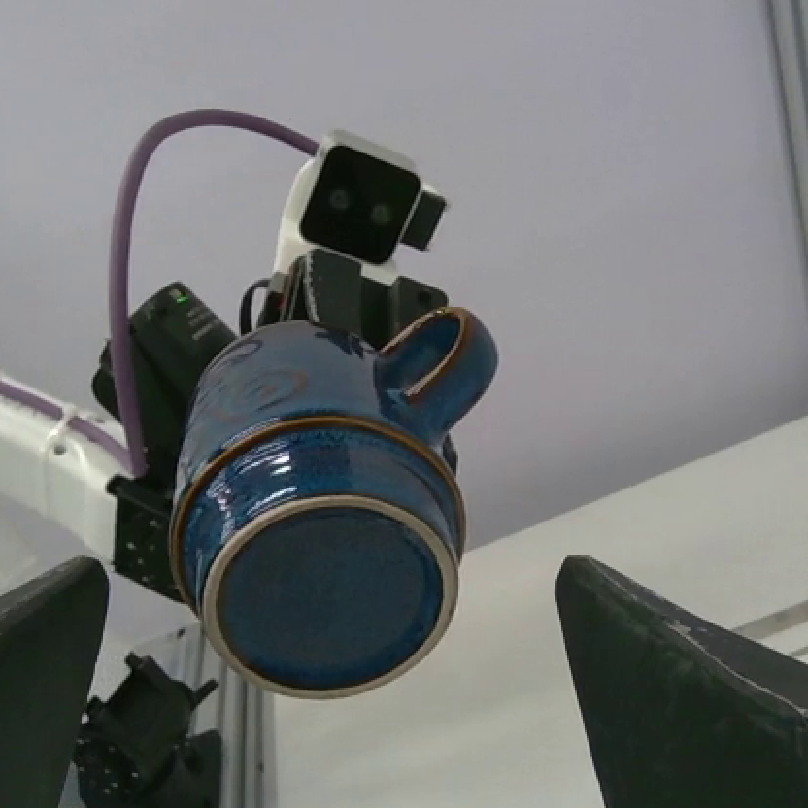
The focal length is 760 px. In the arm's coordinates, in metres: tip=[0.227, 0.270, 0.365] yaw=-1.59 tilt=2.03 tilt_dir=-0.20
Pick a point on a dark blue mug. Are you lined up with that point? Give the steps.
Dark blue mug: pixel (319, 502)
Spot straight below the gripper: (350, 617)
Offset right in the picture ≈ 0.004 m
Offset up in the picture ≈ -0.008 m, ignoring height (the point only appears above the landing spot because of the viewpoint)
Picture right, in the arm's axes = (cos(yaw), sin(yaw)) = (cos(-1.59), sin(-1.59)) = (-0.019, -1.000)
Picture up, in the arm's axes = (-sin(yaw), cos(yaw)) = (1.000, -0.019)
Move = offset right × picture right + offset up × picture up = 0.004 × (-0.019, -1.000) + (-0.008) × (1.000, -0.019) = (-0.008, -0.004) m
New position = tip + move = (0.227, 0.270) + (-0.008, -0.004) = (0.219, 0.266) m
Length of the move = √((-0.008)² + (-0.004)²) = 0.009 m
Lined up (within 0.02 m)? 0.009 < 0.02, so yes
